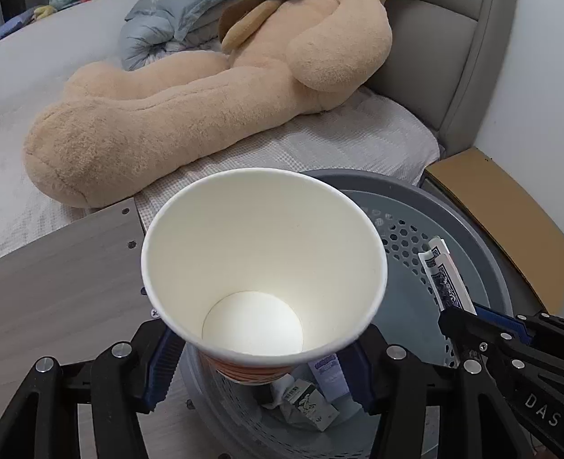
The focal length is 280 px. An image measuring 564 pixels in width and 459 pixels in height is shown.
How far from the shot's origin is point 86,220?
23.2 cm

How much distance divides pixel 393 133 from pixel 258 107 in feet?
1.12

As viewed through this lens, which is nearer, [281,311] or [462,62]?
[281,311]

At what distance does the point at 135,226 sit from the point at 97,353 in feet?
0.40

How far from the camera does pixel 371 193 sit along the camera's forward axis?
261mm

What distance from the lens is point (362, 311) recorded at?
75 mm

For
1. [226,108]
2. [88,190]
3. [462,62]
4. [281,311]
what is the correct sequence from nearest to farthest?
[281,311] < [88,190] < [226,108] < [462,62]

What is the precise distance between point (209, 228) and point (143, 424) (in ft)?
0.47

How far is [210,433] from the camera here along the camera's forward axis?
133mm

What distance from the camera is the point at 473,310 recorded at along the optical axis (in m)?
0.13

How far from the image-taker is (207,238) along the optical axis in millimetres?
102

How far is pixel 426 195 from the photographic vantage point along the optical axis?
0.784ft

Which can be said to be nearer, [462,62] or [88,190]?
[88,190]

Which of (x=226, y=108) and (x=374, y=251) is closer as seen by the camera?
(x=374, y=251)

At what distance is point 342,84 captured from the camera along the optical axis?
16.89 inches

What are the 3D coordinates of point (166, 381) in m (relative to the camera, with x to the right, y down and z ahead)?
(-0.038, 0.051, 0.077)

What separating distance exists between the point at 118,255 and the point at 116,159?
17.1 cm

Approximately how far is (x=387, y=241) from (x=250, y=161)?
0.29 metres

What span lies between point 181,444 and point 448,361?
0.24 metres

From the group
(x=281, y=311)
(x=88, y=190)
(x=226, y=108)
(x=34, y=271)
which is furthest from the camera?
(x=226, y=108)

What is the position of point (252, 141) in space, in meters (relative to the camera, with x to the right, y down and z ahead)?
(-0.055, -0.169, 0.514)

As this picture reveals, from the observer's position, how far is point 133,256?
21.2 centimetres

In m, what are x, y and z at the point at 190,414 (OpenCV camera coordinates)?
(-0.055, 0.117, 0.139)
